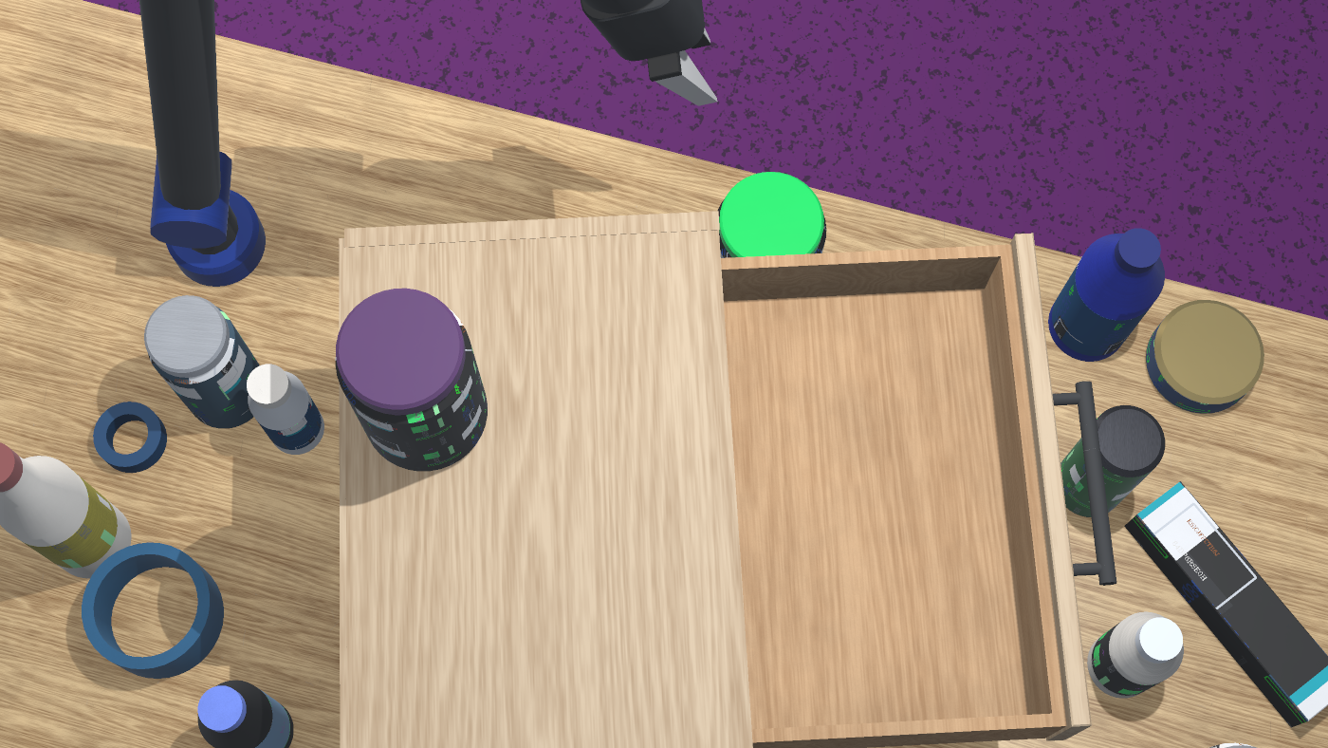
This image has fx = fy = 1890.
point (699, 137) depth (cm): 242
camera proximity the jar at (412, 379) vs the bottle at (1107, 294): jar
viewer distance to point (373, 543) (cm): 115
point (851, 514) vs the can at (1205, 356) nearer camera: point (851, 514)
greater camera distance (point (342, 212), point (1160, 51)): point (1160, 51)
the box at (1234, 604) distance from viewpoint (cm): 140
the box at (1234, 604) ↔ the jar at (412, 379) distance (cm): 69
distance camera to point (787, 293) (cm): 128
